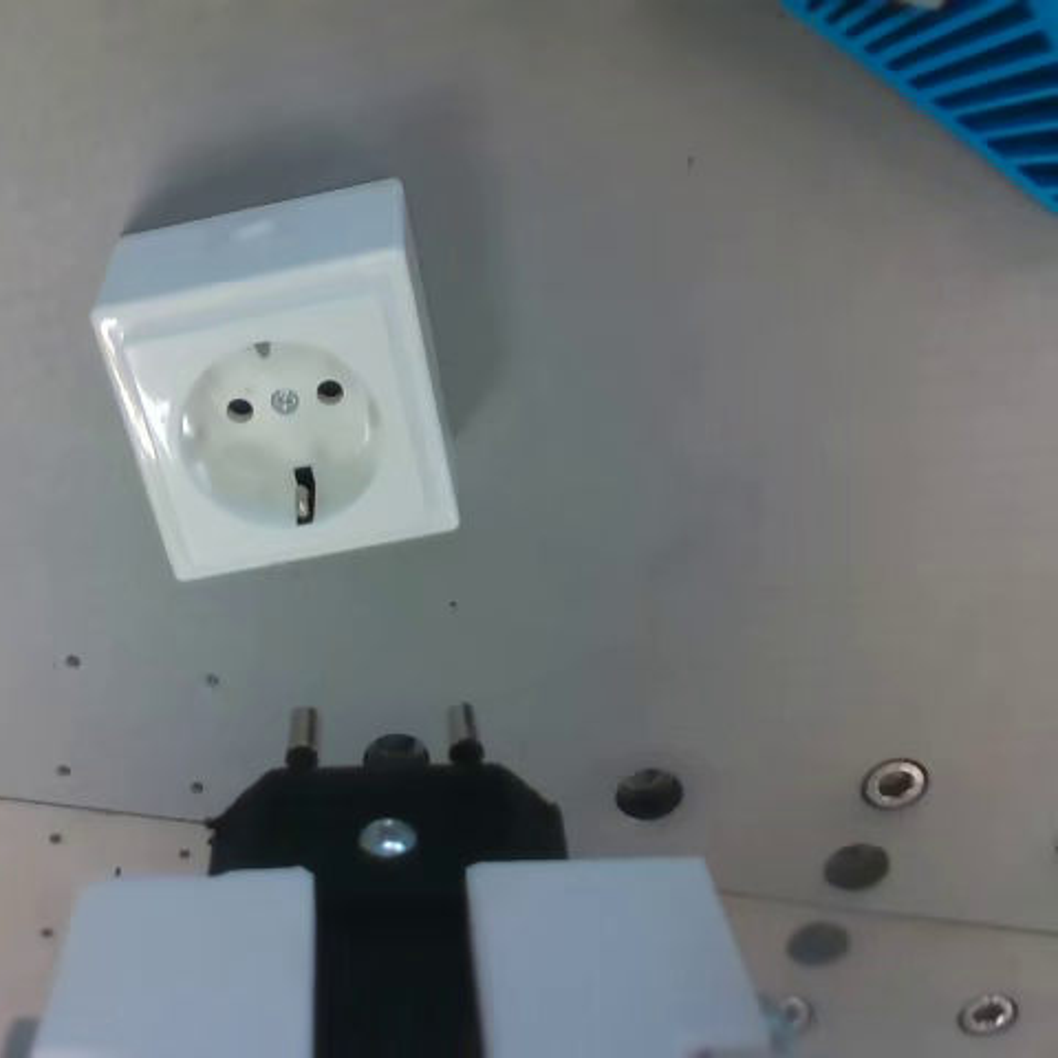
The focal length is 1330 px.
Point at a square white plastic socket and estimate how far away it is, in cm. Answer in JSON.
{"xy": [261, 331], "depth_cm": 24.9}
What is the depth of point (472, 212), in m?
0.288
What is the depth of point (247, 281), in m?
0.248
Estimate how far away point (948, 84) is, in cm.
24.9
